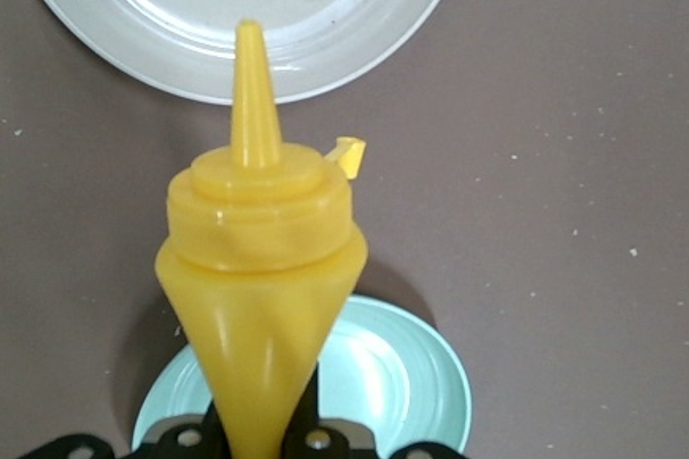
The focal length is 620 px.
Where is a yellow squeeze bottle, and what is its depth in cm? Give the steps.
Location: (264, 254)
Opposite edges: (156, 258), (337, 314)
Size in pixels = sqrt((337 - 156)**2 + (314 - 258)**2) = 189 px
Actual size ~ 3.8 cm
Depth = focal length * actual size / size in pixels = 620 * 3.8 / 189 = 12.5 cm
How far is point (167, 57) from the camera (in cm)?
27.4
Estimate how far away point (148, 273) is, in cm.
32.6
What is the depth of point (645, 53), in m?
0.335
